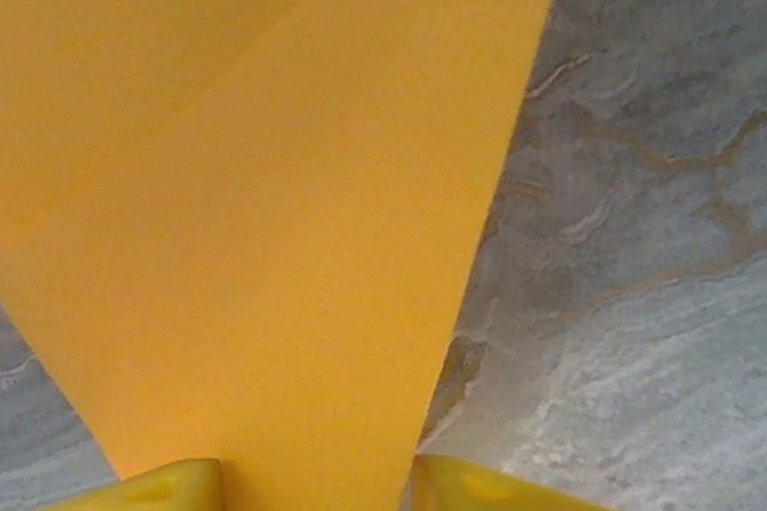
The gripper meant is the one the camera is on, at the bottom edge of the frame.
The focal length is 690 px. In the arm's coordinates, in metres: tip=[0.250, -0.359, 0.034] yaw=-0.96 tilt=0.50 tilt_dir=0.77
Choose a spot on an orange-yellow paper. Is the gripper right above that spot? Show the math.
Orange-yellow paper: pixel (232, 266)
Going straight down, the gripper lands at: (320, 473)
Offset right in the image: about -0.013 m
Offset up in the image: about 0.031 m
Image right, in the arm's axes = (cos(yaw), sin(yaw)) = (cos(-0.96), sin(-0.96)) = (0.574, -0.819)
Image up, in the arm's axes = (-sin(yaw), cos(yaw)) = (0.819, 0.574)
Move = offset right * image right + offset up * image up = -0.013 * (0.574, -0.819) + 0.031 * (0.819, 0.574) = (0.018, 0.028) m
Target = tip + move = (0.250, -0.359) + (0.018, 0.028) = (0.268, -0.331) m
Length of the move = sqrt(0.018^2 + 0.028^2) = 0.033 m
Lined up (within 0.02 m)? 0.033 >= 0.02, so no
